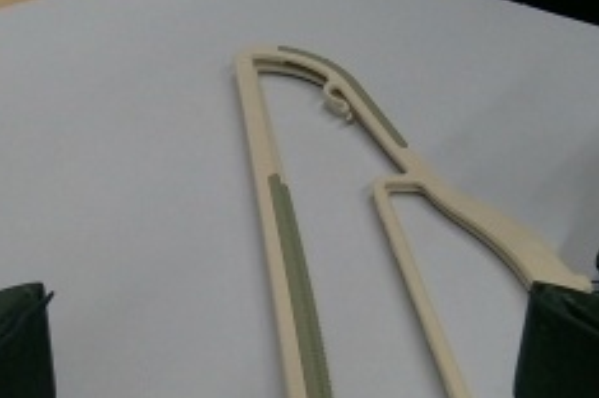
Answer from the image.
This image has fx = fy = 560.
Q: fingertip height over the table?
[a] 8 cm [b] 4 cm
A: a
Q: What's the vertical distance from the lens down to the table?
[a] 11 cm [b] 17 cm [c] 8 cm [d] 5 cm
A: b
